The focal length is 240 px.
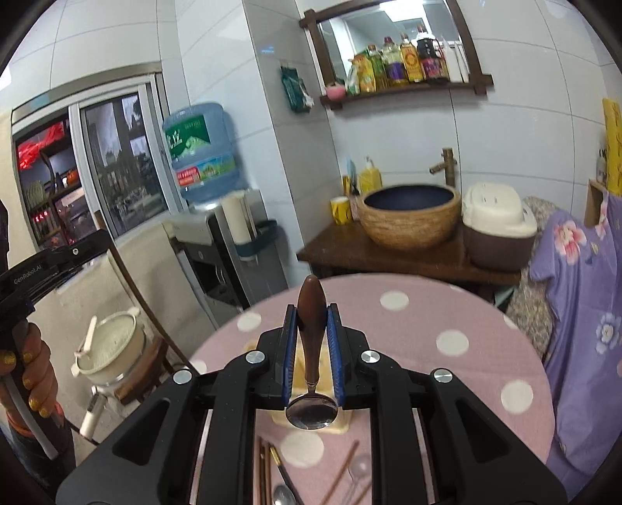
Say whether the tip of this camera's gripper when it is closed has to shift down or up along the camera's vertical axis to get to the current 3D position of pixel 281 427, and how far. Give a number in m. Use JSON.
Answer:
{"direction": "down", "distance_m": 0.267}

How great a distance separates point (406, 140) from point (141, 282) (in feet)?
4.302

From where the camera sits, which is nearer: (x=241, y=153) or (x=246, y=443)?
(x=246, y=443)

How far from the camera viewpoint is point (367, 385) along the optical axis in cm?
6.6

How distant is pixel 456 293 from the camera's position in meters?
0.508

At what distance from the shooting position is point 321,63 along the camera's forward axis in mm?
872

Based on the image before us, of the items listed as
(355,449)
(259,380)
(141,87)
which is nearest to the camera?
(259,380)

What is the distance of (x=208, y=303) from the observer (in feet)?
3.656

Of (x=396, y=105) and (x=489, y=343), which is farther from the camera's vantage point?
(x=396, y=105)

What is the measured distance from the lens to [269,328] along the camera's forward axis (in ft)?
1.877

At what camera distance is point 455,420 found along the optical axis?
0.041m

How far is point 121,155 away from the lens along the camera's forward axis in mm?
769

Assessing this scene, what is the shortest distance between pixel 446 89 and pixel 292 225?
2.880ft

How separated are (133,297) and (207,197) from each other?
1.806ft

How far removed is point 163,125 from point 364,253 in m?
0.906

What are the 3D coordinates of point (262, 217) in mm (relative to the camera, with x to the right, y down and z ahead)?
(-207, -142, 996)

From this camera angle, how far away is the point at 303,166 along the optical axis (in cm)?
92.7

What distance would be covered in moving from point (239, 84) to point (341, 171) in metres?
0.650

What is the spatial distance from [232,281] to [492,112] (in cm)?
125.7

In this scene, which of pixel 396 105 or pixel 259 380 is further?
pixel 396 105

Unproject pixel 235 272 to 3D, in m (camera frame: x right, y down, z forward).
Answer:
(-0.295, 0.084, 0.893)

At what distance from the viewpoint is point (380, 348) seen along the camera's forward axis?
0.442m

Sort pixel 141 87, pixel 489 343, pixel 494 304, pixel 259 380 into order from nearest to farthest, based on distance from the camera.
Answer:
pixel 259 380
pixel 489 343
pixel 494 304
pixel 141 87

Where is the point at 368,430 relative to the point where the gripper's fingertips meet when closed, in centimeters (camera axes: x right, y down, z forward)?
(8.9, 24.8, 16.2)

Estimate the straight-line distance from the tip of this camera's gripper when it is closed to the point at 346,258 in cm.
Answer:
68.1

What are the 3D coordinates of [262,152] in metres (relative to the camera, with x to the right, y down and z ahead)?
(-0.187, -0.377, 0.850)

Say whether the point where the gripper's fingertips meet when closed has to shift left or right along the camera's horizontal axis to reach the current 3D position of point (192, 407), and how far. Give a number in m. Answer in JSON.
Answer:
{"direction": "left", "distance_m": 0.036}
